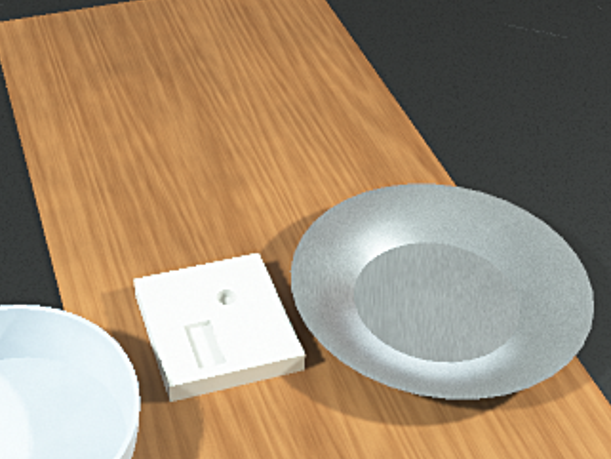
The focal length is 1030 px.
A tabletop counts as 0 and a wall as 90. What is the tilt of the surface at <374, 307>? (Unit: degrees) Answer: 0
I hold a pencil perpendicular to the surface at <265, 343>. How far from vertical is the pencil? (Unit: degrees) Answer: 0
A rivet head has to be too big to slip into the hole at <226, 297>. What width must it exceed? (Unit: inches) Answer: 0.4
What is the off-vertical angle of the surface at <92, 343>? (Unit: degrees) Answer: 8
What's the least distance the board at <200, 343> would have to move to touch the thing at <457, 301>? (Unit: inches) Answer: 0.3
